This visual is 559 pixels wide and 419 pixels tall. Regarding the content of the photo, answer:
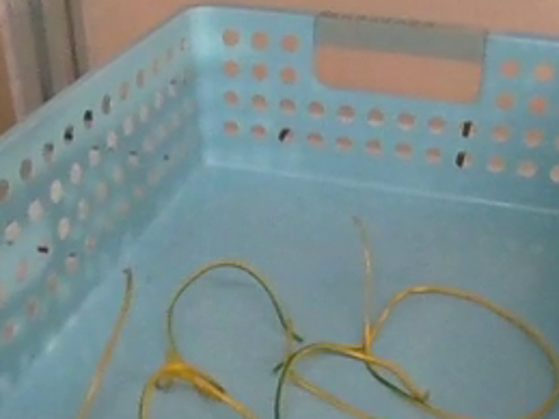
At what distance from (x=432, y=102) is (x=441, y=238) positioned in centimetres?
6.5

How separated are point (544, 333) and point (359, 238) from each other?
0.308 feet

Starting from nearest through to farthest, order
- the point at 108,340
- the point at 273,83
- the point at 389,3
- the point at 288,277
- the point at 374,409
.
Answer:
the point at 374,409
the point at 108,340
the point at 288,277
the point at 273,83
the point at 389,3

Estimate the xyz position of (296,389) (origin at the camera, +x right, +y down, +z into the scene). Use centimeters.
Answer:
(0.6, 6.3, 29.5)

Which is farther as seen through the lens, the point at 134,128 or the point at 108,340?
the point at 134,128

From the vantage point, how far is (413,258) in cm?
36.5

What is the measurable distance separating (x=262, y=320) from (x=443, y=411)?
8.0cm

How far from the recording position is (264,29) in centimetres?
40.8

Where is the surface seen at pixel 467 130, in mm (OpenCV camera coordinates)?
(88, -37, 398)

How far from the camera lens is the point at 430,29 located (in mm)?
387

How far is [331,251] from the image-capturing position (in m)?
0.371

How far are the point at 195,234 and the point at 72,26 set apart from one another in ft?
0.721

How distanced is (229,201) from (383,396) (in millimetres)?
148

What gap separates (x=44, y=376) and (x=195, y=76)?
17.7 cm

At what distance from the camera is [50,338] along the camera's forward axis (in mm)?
314

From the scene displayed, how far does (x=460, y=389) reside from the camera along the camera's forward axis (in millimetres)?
295

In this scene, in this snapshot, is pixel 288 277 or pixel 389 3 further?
pixel 389 3

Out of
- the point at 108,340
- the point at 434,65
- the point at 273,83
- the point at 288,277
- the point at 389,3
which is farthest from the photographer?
the point at 389,3

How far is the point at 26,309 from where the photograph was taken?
299 millimetres

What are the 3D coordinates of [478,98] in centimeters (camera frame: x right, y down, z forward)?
(9.1, -5.0, 38.8)

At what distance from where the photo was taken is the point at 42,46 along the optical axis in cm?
53.2

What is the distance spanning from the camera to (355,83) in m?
0.405

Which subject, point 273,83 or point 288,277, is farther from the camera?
point 273,83
